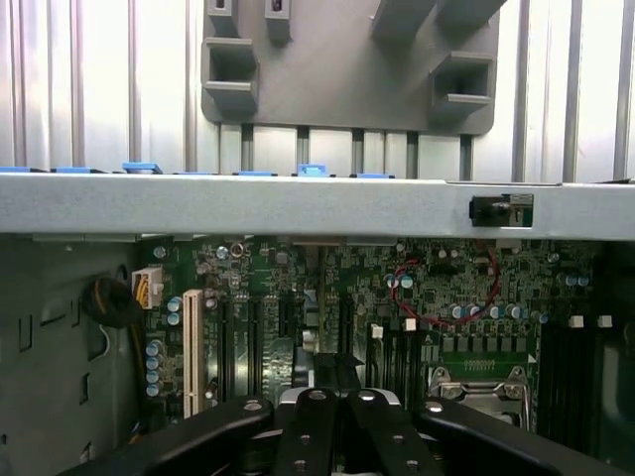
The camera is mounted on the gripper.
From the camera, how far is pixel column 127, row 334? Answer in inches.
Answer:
about 10.0in
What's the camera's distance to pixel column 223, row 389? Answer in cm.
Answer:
about 26.5cm
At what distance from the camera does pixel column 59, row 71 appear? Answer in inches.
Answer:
about 10.6in
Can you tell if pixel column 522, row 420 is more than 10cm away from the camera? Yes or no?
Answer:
yes
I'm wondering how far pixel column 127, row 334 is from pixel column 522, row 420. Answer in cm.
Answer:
about 27.7cm
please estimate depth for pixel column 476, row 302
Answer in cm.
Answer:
about 27.1cm
